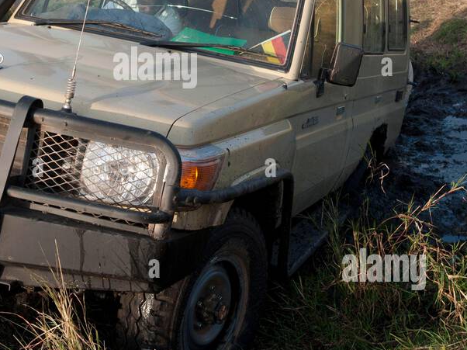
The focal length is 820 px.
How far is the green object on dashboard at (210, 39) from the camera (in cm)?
434.4
